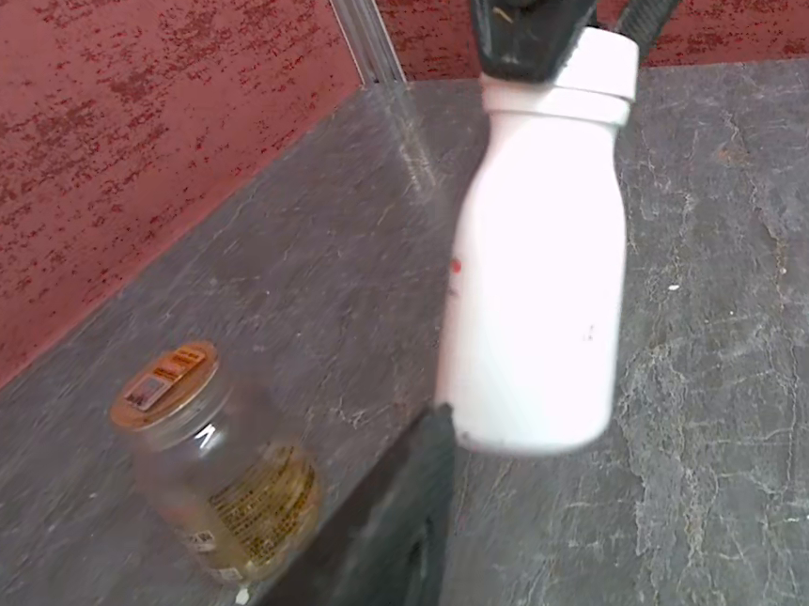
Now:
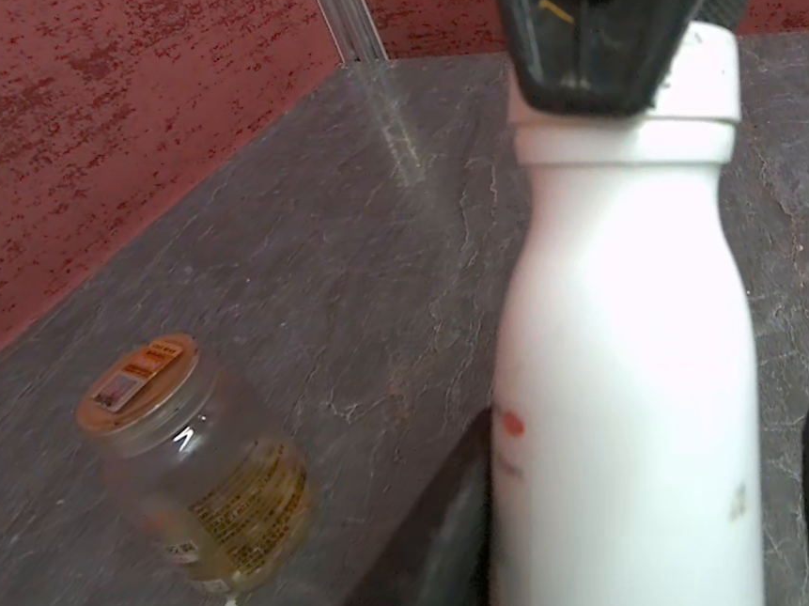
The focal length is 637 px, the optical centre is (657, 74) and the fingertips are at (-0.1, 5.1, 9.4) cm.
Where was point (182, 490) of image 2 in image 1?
[202, 484]
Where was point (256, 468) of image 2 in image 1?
[269, 466]
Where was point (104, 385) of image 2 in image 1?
[135, 387]
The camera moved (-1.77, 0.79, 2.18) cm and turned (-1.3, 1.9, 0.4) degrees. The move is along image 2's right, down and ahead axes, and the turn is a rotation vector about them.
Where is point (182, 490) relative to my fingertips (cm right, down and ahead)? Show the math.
Same point in image 1: (202, 484)
Lens distortion: small, but non-square pixels can throw off triangulation
Estimated depth ≈ 22.8 cm
Right of the camera ≈ -17.1 cm
Down from the camera ≈ 14.0 cm
Offset = (right, down, depth) − fingertips = (-17.1, 14.0, 22.8) − (-0.1, 5.1, 9.4) = (-17.0, 8.9, 13.4) cm
Would the fingertips close on that exact spot? no
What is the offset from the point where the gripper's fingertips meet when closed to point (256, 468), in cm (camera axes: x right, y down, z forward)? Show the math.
Same point in image 1: (269, 466)
Lens distortion: small, but non-square pixels can throw off triangulation
Estimated depth ≈ 24.8 cm
Right of the camera ≈ -15.7 cm
Down from the camera ≈ 14.4 cm
Offset = (right, down, depth) − fingertips = (-15.7, 14.4, 24.8) − (-0.1, 5.1, 9.4) = (-15.6, 9.3, 15.4) cm
Would the fingertips close on that exact spot? no
